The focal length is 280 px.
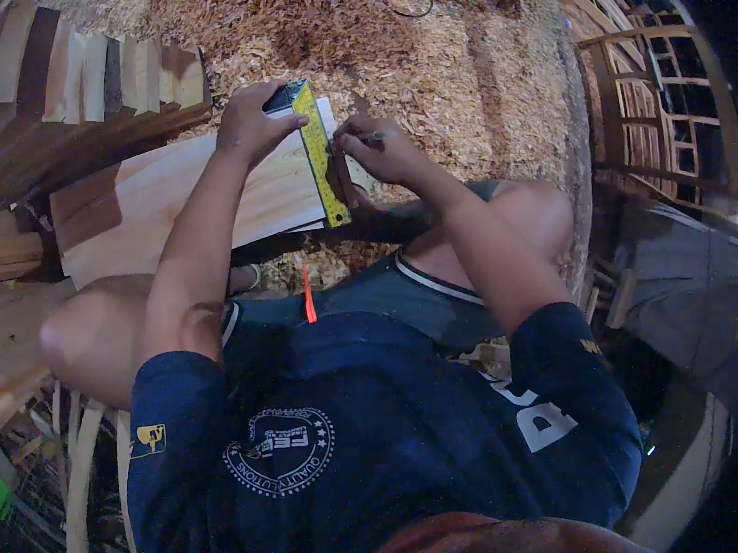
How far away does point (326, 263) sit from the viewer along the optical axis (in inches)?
25.26

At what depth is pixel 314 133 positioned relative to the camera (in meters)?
0.40

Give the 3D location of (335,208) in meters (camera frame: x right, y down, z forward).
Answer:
(-0.053, -0.110, 0.451)

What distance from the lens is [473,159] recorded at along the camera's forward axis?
0.68 metres

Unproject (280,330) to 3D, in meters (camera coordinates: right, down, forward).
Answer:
(-0.114, 0.070, 0.351)

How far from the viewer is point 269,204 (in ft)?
1.39

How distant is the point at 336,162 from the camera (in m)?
0.43

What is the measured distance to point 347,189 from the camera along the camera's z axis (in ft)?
1.47

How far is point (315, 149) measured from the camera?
413mm

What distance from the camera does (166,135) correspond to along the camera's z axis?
48.3 centimetres

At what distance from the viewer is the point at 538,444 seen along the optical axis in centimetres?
14.7
